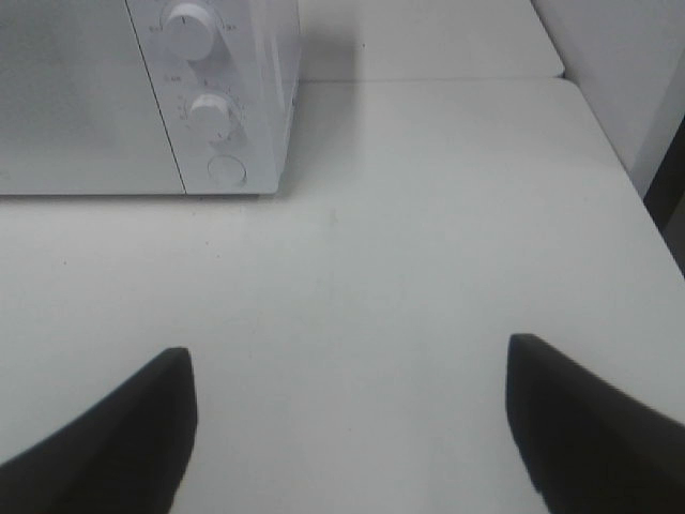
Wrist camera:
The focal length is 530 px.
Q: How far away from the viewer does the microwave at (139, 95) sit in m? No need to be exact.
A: 0.45m.
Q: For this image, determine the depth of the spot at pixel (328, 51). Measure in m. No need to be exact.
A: 0.76m.
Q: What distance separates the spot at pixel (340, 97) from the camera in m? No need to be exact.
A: 0.68m.
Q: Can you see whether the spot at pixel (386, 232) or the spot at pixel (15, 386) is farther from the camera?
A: The spot at pixel (386, 232).
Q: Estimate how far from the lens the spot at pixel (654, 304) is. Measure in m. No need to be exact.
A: 0.45m.
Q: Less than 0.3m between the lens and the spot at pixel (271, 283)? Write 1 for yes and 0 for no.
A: 0
